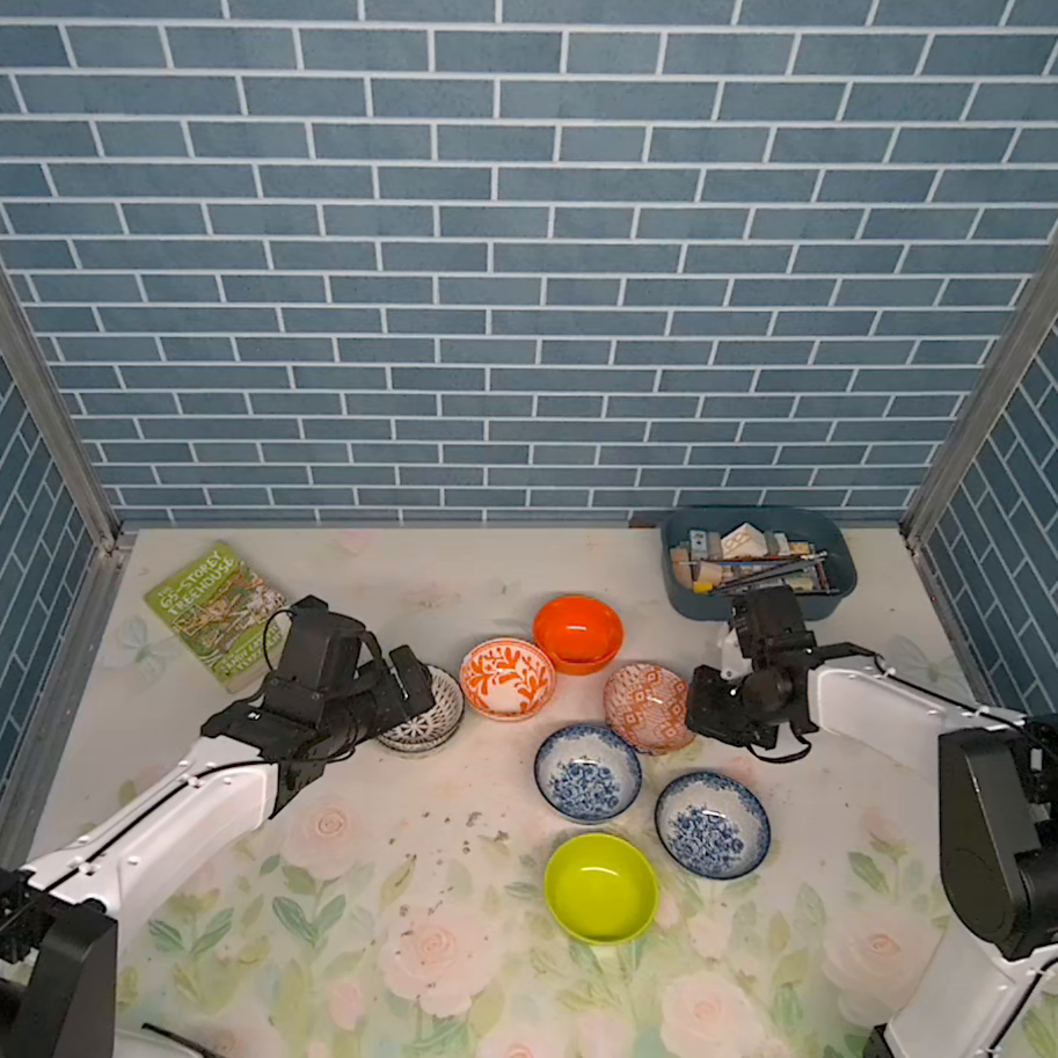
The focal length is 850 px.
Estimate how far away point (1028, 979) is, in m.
0.55
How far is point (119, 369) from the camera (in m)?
1.07
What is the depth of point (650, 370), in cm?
107.2
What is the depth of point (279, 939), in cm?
86.5
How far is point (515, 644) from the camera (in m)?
1.03
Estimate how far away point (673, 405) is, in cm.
111.1
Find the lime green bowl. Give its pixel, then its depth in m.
(604, 889), 0.893 m
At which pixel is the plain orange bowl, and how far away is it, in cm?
(576, 634), 108.6 cm
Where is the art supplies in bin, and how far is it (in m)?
(745, 559), 1.167 m
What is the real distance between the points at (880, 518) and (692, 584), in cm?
36.1
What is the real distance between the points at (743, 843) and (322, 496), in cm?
72.9
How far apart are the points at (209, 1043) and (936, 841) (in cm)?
66.0
